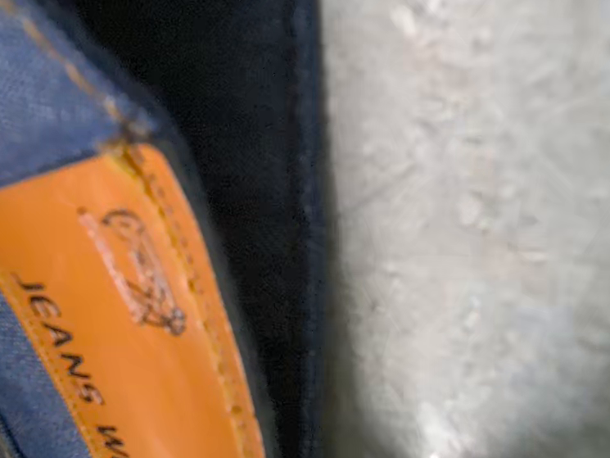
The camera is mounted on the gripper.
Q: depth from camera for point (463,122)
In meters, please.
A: Approx. 0.059 meters
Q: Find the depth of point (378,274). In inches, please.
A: Approx. 2.7 inches
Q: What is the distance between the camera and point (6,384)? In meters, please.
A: Approx. 0.078 meters
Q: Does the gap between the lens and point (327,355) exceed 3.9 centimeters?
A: Yes
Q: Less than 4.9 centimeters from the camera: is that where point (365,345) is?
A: No
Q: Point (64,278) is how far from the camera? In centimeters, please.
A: Approx. 6.5 centimeters
